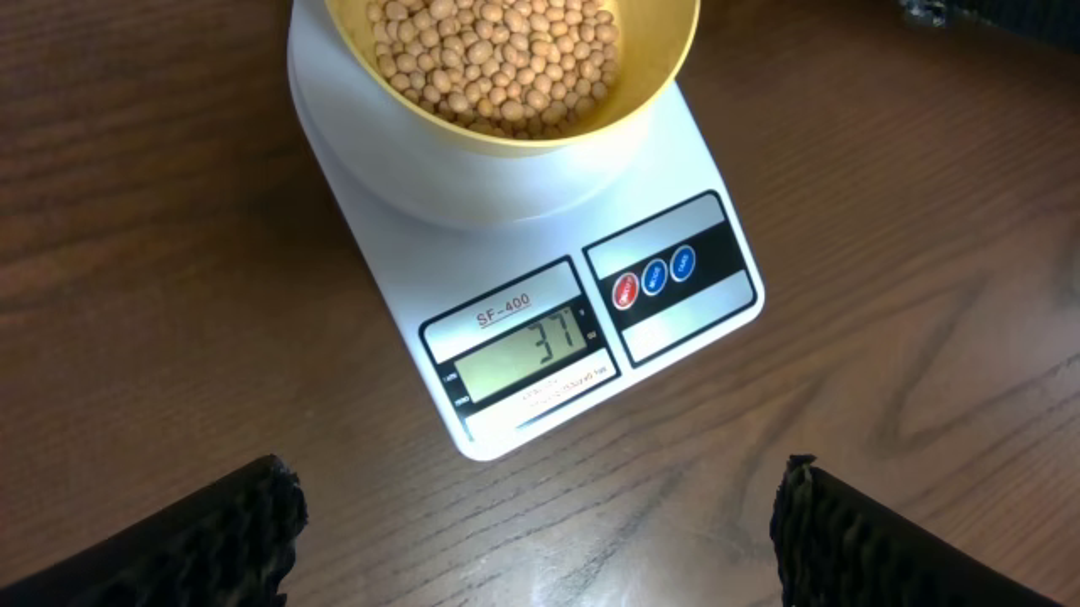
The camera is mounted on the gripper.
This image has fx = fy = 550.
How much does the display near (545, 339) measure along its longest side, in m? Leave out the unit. 0.051
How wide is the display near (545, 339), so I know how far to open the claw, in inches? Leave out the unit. 0.7
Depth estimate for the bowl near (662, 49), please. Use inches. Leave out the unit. 7.4
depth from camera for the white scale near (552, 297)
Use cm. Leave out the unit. 22.5
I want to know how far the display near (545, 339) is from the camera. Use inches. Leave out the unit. 8.9
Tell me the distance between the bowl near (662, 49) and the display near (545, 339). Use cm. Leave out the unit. 11.6
